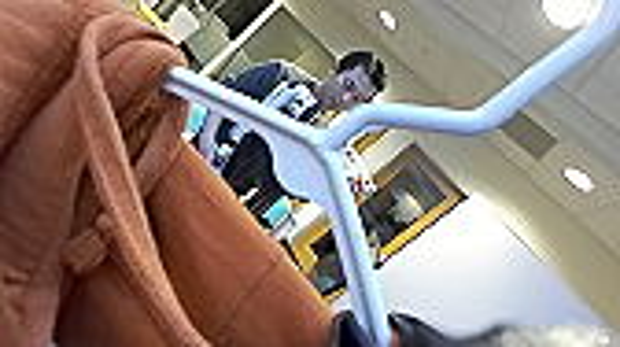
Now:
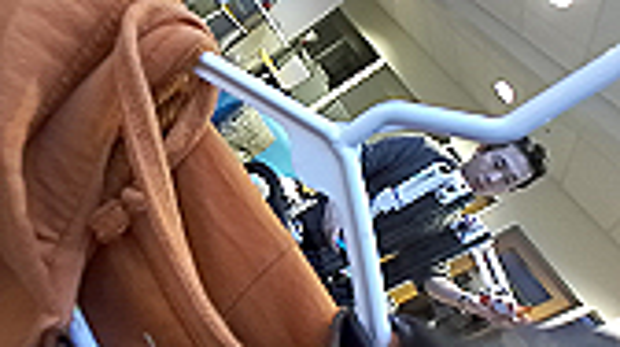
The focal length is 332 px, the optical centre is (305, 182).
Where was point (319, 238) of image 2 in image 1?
hidden
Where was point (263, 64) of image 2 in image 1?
[146, 18]
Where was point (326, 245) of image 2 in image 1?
hidden
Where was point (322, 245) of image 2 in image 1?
hidden
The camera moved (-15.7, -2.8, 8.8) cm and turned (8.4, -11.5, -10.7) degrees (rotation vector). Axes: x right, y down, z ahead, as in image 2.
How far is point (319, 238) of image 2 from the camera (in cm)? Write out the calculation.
Match in image 1: hidden, so can't triangulate
Depth by eye ≈ 113.0 cm
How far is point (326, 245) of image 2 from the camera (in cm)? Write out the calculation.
Match in image 1: hidden, so can't triangulate
Depth by eye ≈ 111.8 cm
